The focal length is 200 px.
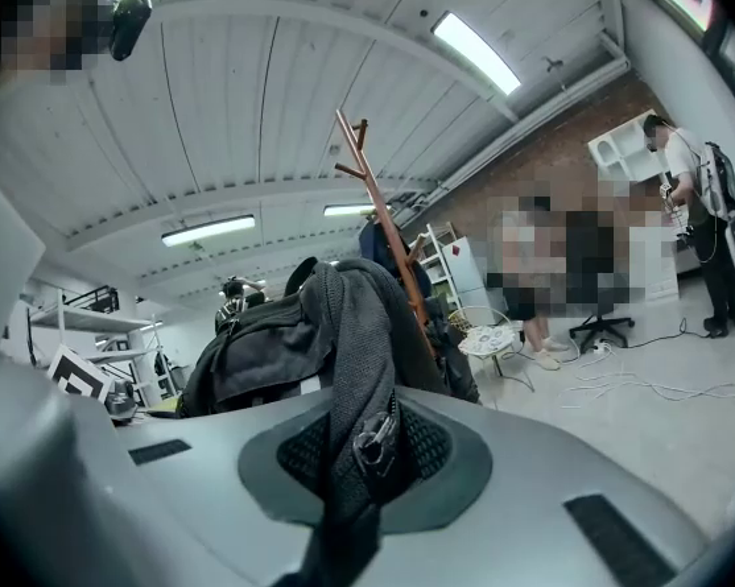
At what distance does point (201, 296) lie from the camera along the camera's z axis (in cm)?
456.2

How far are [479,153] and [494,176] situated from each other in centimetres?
47.6

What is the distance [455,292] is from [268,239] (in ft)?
11.782

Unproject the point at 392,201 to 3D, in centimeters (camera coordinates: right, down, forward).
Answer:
(49.5, -184.9, 374.4)

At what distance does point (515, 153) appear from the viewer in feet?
6.992

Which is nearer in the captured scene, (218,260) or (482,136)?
(482,136)

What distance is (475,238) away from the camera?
9.499ft

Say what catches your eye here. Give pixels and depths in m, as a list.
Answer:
- rack (380,213): 0.518 m

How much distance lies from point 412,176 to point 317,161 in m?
1.732

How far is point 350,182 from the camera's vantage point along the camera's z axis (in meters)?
2.632

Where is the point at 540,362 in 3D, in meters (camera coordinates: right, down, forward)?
(1.553, 0.630, 1.403)

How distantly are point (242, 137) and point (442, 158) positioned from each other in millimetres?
2854

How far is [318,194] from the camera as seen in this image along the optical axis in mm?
2505

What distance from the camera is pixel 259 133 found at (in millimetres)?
1434

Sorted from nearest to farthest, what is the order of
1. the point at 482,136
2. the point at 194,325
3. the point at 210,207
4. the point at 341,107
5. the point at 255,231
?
1. the point at 341,107
2. the point at 210,207
3. the point at 482,136
4. the point at 255,231
5. the point at 194,325

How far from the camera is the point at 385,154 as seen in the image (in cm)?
236.8

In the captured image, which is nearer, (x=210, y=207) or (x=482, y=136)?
(x=210, y=207)

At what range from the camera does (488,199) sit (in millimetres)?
2743
